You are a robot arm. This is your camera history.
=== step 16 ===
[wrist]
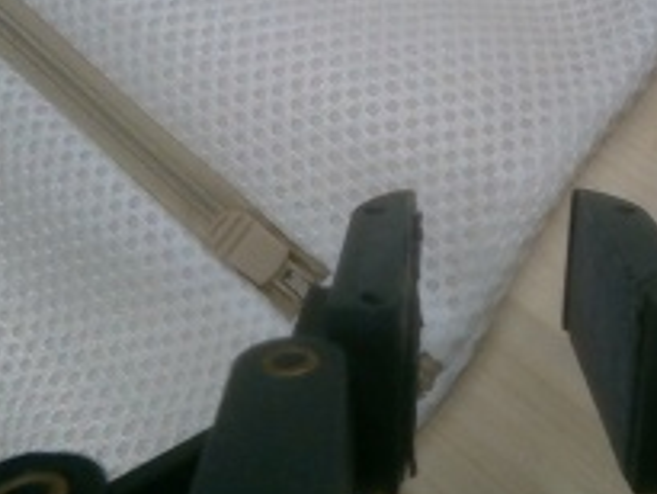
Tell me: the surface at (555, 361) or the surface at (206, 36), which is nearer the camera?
That's the surface at (555, 361).
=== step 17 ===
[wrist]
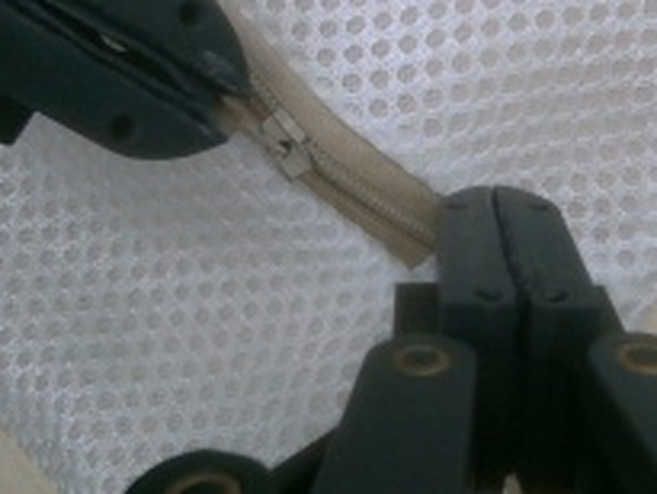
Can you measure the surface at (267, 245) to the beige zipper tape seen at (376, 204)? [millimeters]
Looks like 19 millimeters.
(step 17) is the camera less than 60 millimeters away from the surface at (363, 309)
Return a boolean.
false
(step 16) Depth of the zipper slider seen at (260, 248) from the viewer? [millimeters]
I'd estimate 149 millimeters.
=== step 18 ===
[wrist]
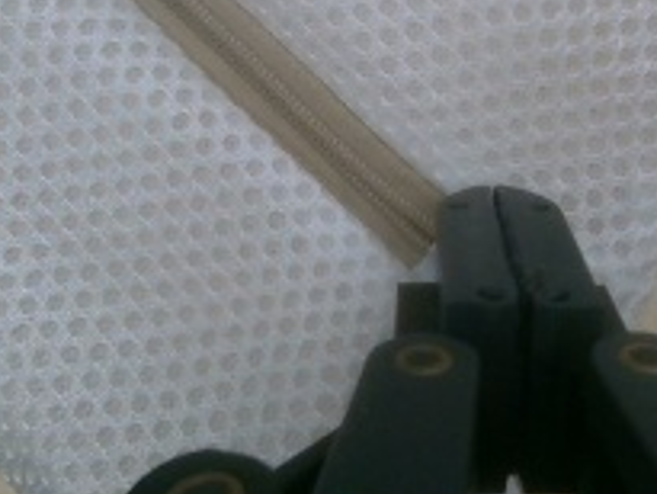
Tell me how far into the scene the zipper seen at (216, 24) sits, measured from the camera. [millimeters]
That's 108 millimeters.
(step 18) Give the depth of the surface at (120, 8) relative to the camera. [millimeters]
Its depth is about 110 millimeters.
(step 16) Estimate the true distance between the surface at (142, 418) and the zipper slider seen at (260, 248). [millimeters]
Estimated: 39 millimeters.
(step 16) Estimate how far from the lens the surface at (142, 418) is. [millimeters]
Around 138 millimeters.
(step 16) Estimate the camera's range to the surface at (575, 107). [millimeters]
The depth is 140 millimeters.
